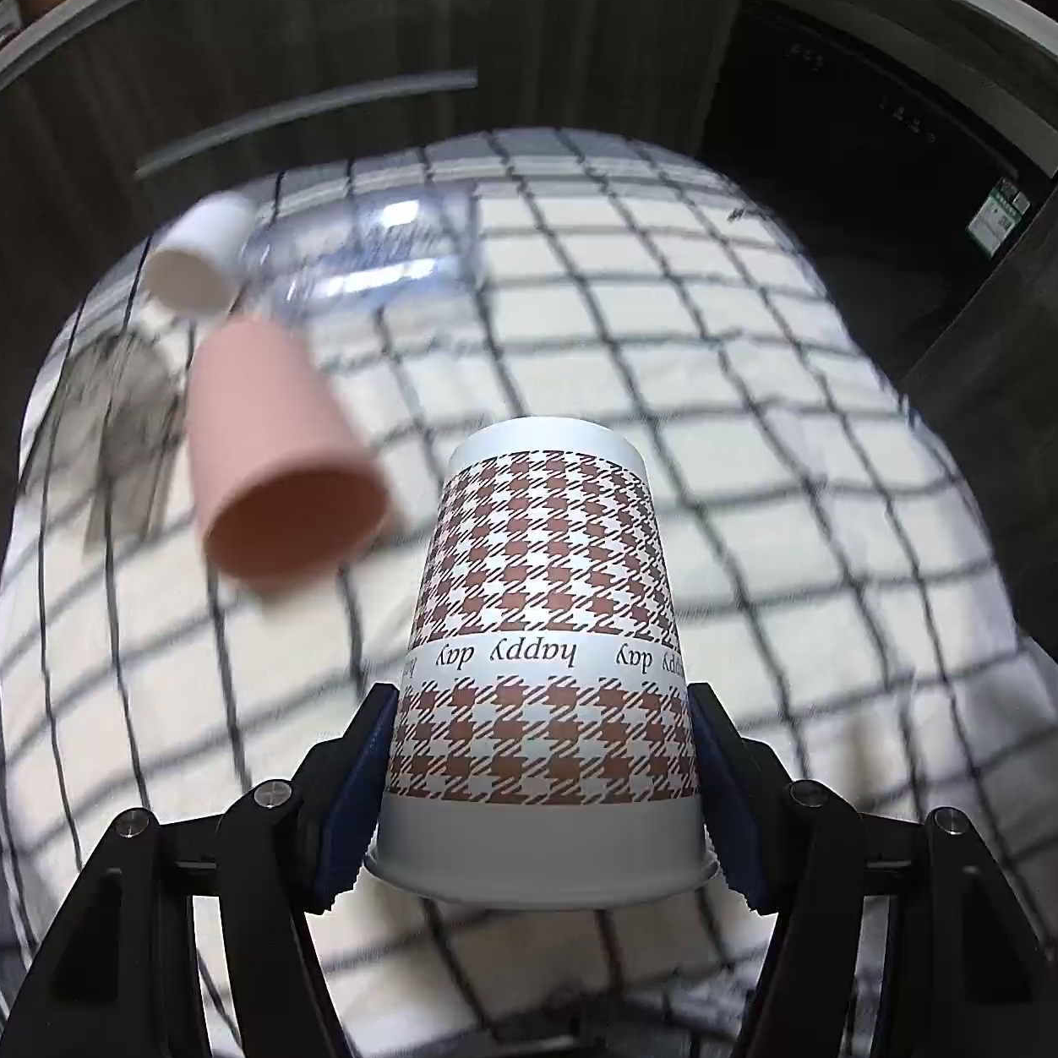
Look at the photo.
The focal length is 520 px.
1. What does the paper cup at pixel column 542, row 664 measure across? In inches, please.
2.1 inches.
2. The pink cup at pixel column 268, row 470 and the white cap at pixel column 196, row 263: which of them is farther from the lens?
The white cap.
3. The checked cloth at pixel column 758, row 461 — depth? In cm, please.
23.3 centimetres.
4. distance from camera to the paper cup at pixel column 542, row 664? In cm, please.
8.3 centimetres.
